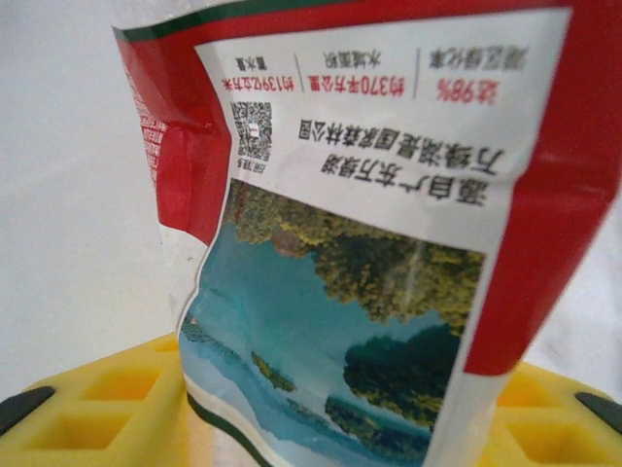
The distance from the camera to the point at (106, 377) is 7 cm.
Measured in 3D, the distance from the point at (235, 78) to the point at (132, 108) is 8 cm.
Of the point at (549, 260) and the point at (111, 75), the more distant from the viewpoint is the point at (111, 75).
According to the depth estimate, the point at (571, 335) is 27 cm from the camera.
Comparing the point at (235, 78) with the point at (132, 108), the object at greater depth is the point at (132, 108).
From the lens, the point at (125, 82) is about 13 cm away.
